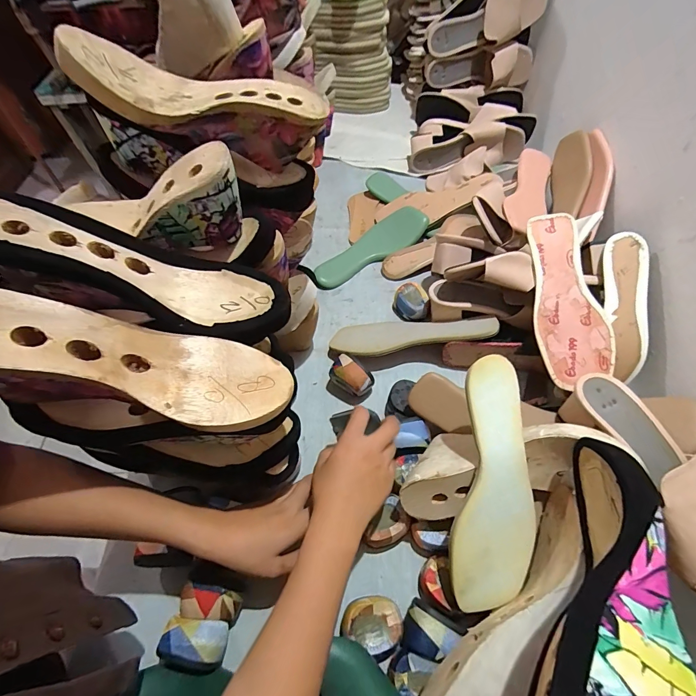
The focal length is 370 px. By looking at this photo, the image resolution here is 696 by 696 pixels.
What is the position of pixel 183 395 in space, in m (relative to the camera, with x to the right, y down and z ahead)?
(-0.130, 0.038, 0.296)

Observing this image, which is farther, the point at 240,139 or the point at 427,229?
the point at 427,229

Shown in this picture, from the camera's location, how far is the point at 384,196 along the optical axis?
75.8 cm

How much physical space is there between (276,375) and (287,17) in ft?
2.04

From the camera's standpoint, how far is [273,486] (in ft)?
1.49

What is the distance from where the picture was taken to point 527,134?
0.77 metres

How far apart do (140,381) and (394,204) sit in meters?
0.58

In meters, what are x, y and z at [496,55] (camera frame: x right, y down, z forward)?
(0.306, -0.600, 0.769)

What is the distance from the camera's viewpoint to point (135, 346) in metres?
0.29

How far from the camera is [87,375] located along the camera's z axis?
0.843 ft

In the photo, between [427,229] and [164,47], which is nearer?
[164,47]

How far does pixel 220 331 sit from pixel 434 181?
652 millimetres

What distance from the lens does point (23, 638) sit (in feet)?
0.74

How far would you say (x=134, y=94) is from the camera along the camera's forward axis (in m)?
0.37

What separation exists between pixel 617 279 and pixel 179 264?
0.51 meters

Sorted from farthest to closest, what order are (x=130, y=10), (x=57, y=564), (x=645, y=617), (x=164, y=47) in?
(x=130, y=10), (x=164, y=47), (x=57, y=564), (x=645, y=617)

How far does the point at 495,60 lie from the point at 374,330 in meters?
0.65

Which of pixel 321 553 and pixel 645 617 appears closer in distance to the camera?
pixel 645 617

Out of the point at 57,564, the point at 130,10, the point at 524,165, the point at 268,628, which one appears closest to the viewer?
the point at 268,628

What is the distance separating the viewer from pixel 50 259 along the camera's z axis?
28.7cm

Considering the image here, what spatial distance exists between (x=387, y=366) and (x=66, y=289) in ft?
1.29

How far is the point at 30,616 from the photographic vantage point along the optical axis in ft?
0.79

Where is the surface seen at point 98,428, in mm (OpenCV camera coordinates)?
(-205, 67, 309)
